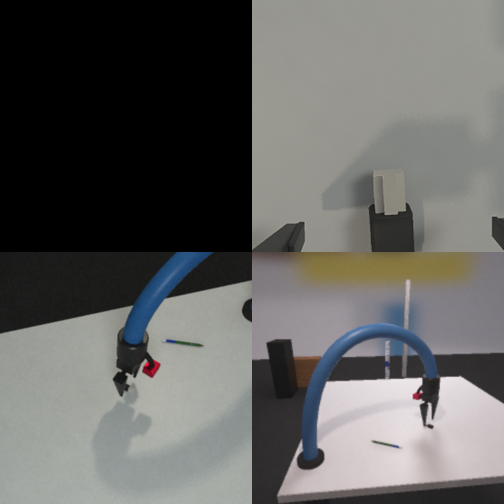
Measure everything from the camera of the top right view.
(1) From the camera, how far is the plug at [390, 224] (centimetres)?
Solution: Somewhere near 11.6 cm.
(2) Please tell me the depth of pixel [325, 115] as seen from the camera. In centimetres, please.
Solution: About 12.2 cm.
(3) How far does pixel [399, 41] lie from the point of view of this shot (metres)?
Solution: It's roughly 0.119 m from the lens.
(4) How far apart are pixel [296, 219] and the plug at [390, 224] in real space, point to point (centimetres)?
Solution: The distance is about 4.0 cm.
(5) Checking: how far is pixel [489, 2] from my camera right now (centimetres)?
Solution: Pixel [489, 2] sits about 11.9 cm away.
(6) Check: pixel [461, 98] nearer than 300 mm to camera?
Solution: Yes.
